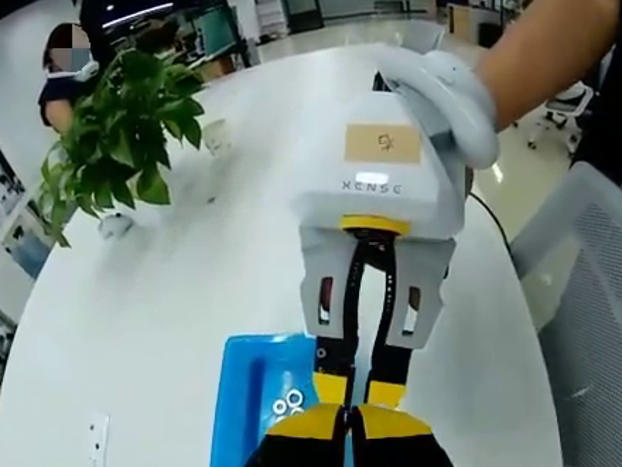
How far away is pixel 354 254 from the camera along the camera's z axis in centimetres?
16.0

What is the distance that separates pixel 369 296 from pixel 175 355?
26.9cm

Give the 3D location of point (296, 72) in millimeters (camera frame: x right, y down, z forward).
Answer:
(-77, -659, 1102)

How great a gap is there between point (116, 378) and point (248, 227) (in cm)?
32.7

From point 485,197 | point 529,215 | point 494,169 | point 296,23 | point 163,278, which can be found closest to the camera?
point 163,278

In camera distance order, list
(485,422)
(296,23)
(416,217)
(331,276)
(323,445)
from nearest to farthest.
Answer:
(323,445), (416,217), (331,276), (485,422), (296,23)

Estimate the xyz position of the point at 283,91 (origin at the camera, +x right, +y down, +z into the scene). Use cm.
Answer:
(-10.5, -49.0, 94.8)

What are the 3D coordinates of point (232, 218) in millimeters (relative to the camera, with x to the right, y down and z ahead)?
(-137, -28, 510)

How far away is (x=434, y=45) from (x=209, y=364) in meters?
0.943

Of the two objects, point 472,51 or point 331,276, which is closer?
point 331,276

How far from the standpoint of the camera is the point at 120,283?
48.4 cm

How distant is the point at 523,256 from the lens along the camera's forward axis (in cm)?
31.4

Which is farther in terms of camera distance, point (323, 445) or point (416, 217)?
point (416, 217)

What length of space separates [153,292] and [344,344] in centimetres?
40.2

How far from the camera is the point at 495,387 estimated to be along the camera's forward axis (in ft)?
0.748

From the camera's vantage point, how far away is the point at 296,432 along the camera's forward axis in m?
0.077

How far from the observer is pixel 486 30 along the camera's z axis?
316.8 cm

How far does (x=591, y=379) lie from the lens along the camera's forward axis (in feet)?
0.644

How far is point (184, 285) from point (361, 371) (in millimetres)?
299

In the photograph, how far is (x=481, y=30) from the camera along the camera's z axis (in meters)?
3.240

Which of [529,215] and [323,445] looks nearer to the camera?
[323,445]

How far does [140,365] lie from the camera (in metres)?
0.351

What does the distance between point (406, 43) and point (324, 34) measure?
4571mm
